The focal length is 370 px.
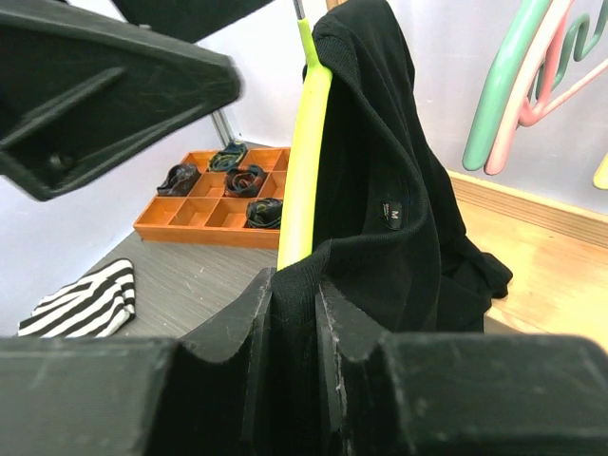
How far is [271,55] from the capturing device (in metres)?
0.767

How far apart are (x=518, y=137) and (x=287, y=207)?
23.81 inches

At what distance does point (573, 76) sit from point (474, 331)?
37.9 centimetres

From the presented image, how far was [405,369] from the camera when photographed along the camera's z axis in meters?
0.032

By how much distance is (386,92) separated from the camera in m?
0.190

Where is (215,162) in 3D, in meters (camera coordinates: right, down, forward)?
(-0.193, -0.160, 0.858)

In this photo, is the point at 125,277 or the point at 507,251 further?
the point at 125,277

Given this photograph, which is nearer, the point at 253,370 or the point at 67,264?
the point at 253,370

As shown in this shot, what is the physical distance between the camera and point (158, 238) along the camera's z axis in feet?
2.556

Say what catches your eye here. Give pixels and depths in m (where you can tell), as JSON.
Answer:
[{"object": "lime-green hanger", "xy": [306, 161]}, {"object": "black t-shirt", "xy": [380, 190], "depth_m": 0.184}]

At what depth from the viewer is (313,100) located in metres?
0.144

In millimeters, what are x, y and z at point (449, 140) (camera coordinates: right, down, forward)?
(272, -166, 669)

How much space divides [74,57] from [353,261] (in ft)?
0.389

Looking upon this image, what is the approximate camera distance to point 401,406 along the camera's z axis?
31mm

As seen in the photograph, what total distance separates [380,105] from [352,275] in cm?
9.3

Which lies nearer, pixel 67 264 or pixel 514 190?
pixel 514 190

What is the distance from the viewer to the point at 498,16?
19.68 inches

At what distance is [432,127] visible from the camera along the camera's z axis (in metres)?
0.673
